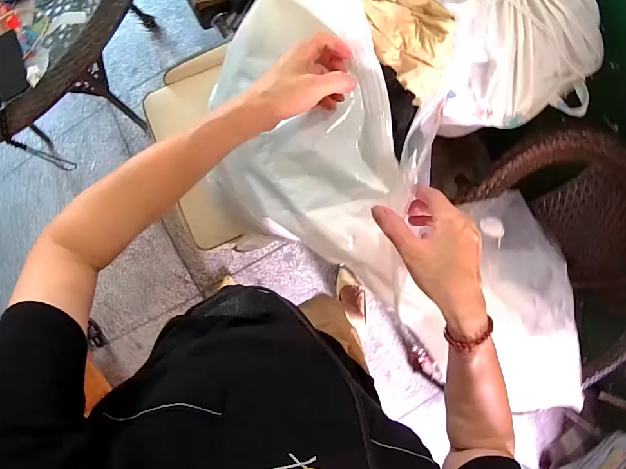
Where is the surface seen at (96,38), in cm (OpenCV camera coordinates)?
(-44.5, -39.0, 64.7)

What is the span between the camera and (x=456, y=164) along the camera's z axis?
153.1 centimetres

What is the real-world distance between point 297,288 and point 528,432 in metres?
1.17

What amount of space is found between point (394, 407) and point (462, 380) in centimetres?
125.4

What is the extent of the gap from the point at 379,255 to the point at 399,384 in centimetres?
117.4

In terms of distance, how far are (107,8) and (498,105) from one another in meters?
0.80

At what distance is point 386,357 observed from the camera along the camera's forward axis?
1388mm

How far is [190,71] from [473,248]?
0.84 meters

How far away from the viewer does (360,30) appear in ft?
1.16

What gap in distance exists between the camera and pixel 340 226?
407 millimetres

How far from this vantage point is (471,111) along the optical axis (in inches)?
25.90

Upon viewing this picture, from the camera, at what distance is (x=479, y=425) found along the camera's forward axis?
13.29 inches

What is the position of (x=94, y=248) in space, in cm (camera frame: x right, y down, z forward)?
(-18.3, 1.5, 29.6)

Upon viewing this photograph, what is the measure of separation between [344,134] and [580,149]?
2.093 feet

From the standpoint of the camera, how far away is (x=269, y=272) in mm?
1359

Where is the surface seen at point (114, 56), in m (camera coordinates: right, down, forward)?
(-0.789, -0.687, 1.305)

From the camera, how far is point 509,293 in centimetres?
58.3

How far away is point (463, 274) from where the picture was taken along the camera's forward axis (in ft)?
1.04

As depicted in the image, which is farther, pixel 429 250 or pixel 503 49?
pixel 503 49

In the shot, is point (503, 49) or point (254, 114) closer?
point (254, 114)
